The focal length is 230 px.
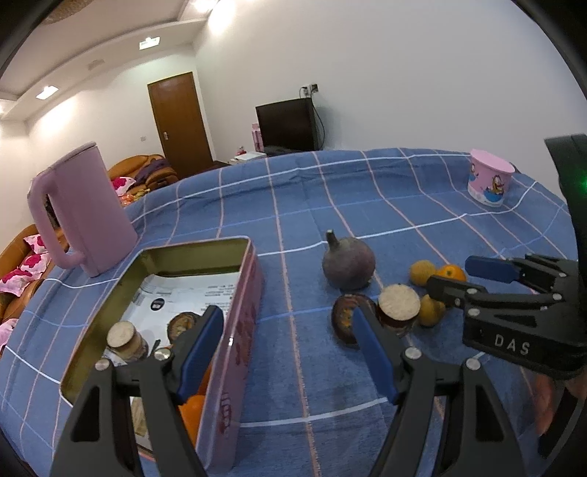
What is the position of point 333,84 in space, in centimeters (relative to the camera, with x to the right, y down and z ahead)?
(31.7, -113.3, 120.1)

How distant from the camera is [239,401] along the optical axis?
12.4 centimetres

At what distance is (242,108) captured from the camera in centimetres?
234.1

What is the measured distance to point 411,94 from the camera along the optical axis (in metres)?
0.82

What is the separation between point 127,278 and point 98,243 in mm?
161

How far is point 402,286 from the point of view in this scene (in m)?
0.16

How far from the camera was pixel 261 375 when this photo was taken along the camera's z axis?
0.14 m

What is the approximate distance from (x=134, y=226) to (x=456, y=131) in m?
1.29

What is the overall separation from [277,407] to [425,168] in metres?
0.44

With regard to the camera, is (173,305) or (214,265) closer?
(173,305)

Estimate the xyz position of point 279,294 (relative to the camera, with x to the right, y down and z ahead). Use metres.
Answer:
(-0.007, 0.041, 0.209)

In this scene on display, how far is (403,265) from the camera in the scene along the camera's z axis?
214 millimetres

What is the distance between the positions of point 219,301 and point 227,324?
8.1 centimetres

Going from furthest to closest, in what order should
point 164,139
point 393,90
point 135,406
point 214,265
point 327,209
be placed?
point 164,139, point 393,90, point 327,209, point 214,265, point 135,406

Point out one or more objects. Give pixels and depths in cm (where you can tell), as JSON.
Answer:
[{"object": "tall pink kettle", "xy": [84, 212]}, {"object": "pink cartoon cup", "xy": [490, 181]}, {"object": "pink tin", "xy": [249, 264], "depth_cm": 19.1}]

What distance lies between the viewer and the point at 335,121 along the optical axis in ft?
4.51

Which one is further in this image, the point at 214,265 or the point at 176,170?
the point at 176,170

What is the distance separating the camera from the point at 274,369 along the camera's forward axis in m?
0.15
